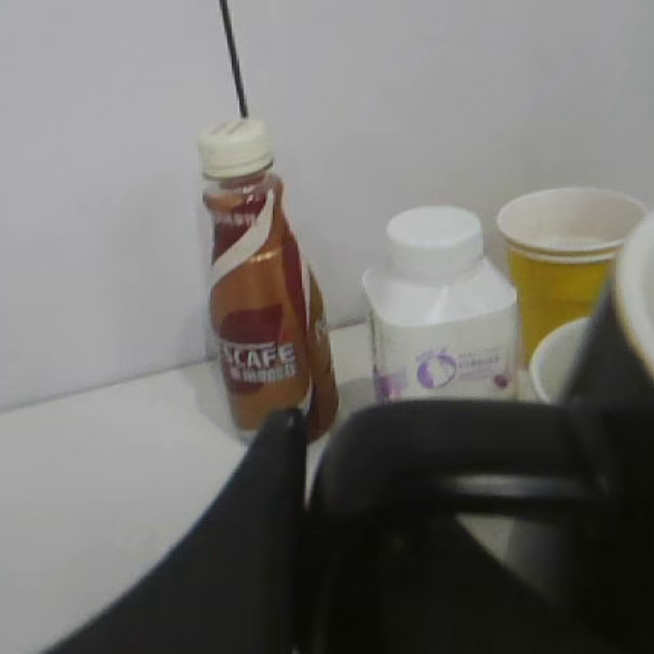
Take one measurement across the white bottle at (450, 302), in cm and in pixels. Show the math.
True size: about 5.9 cm
Opposite edges: (368, 302), (516, 302)
Apparent size = 516 - 368 = 148 px
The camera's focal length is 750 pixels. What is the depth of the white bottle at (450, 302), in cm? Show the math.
Distance = focal length * true size / apparent size = 750 * 5.9 / 148 = 29.9 cm
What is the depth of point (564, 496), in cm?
7.5
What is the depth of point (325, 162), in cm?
44.0
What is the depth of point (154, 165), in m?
0.41
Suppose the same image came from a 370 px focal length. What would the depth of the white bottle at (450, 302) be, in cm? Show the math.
Distance = focal length * true size / apparent size = 370 * 5.9 / 148 = 14.8 cm
